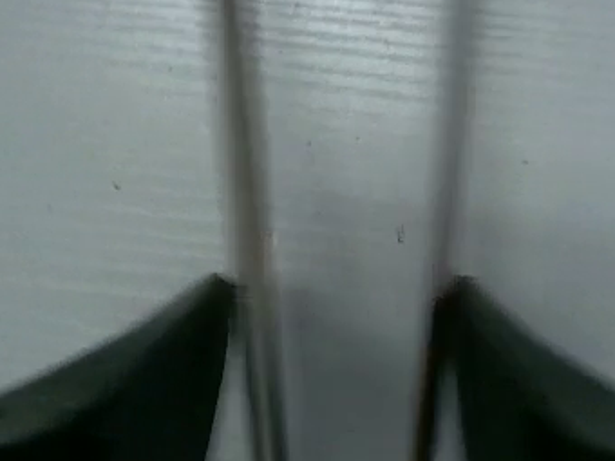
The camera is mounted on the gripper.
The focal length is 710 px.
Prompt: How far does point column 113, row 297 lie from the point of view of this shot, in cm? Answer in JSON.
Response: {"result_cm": 18.4}

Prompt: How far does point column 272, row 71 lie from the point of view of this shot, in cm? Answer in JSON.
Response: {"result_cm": 16.9}

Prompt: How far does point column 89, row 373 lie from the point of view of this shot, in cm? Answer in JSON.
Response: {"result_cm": 9.6}

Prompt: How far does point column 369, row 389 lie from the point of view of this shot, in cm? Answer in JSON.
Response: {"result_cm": 17.6}

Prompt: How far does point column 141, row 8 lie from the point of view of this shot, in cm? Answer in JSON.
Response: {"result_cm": 17.6}

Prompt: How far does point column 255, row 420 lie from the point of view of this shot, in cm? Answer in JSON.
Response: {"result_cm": 18.1}

